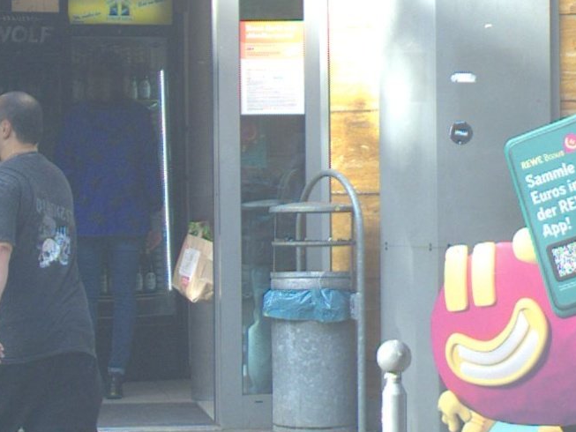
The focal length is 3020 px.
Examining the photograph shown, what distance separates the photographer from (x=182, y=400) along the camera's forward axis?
15421mm

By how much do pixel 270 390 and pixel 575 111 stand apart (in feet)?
6.91

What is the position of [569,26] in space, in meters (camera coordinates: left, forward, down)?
(-1.18, 12.72, -0.79)

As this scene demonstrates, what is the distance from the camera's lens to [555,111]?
1268cm

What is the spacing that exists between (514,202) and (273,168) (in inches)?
60.2

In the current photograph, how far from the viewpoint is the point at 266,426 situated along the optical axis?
541 inches

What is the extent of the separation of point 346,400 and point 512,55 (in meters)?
1.69

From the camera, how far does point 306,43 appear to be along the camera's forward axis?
1376 cm

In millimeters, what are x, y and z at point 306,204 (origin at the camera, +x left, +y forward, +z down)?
(-85, 13834, -49)

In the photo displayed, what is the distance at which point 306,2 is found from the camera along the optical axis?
13.7 metres

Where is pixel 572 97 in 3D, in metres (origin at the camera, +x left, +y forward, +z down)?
(-1.20, 12.71, -0.50)

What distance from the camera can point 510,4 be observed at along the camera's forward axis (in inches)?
498

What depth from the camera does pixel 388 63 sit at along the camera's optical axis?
13457mm

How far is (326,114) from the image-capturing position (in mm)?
13760

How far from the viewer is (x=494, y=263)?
12549 mm
